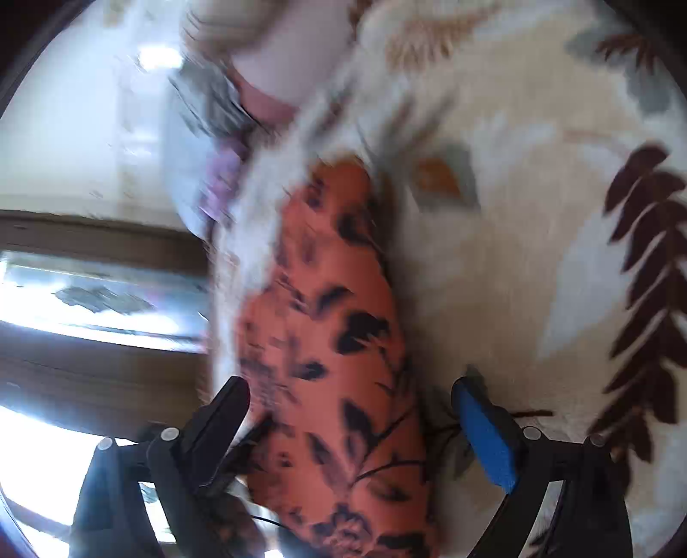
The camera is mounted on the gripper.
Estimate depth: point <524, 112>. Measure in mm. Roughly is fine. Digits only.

90

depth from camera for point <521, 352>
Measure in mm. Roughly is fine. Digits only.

89

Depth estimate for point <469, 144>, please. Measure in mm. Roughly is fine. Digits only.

119

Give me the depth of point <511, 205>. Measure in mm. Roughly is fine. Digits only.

99

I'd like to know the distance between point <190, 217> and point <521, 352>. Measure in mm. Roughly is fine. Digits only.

935

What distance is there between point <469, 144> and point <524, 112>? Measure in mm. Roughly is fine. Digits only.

41

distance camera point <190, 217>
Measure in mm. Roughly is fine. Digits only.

741

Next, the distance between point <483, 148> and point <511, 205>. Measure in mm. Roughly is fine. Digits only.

41

